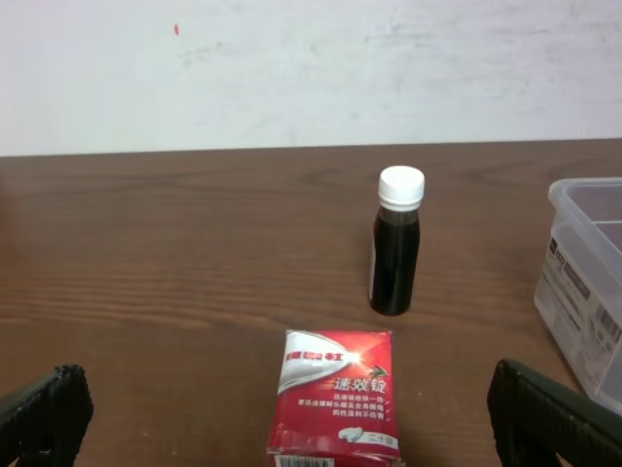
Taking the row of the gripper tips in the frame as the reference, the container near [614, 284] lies above it.
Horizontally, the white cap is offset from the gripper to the right.
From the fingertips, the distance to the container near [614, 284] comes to 0.231 m.
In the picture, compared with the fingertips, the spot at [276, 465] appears lower.
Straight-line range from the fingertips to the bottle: 0.213 m.
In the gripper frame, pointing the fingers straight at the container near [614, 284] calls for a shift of 0.187 m right and 0.054 m down.
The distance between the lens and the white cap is 0.274 m.
